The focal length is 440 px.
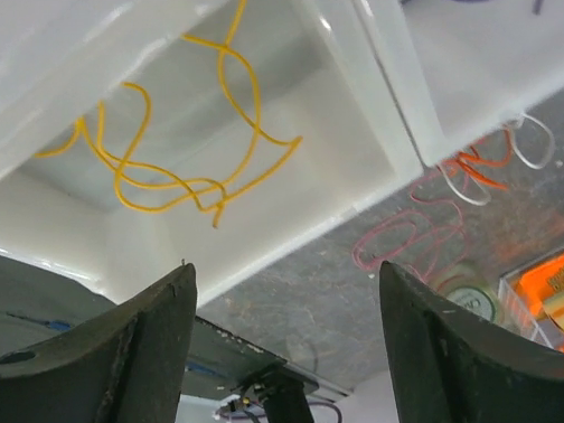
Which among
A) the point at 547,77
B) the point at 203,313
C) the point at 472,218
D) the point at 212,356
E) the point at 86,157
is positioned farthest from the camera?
the point at 212,356

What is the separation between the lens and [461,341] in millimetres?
81

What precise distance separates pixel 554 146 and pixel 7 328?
0.444 meters

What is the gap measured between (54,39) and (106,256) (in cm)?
15.8

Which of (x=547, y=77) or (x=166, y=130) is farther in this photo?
(x=166, y=130)

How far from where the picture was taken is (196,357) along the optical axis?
45.5 cm

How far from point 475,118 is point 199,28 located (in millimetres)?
114

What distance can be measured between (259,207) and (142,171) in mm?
72

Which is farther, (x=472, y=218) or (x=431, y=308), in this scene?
(x=472, y=218)

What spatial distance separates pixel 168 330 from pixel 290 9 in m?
0.138

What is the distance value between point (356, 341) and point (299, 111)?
471mm

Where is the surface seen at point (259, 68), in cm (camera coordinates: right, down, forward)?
(-1.1, -6.6, 20.4)

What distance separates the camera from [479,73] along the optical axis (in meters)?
0.172

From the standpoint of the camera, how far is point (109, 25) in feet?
0.298

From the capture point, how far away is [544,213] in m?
0.477

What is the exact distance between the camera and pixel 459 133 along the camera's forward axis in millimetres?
167

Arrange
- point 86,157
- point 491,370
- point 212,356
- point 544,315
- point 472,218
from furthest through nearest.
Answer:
point 544,315 → point 212,356 → point 472,218 → point 86,157 → point 491,370

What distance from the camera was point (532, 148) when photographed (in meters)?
0.355

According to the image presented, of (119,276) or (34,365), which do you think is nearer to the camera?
(34,365)

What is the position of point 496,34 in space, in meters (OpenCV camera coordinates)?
(0.087, -0.072, 0.176)

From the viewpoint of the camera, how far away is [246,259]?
0.631 feet

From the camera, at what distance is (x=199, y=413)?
24.50 inches

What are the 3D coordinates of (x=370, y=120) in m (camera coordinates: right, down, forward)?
(0.029, -0.030, 0.143)
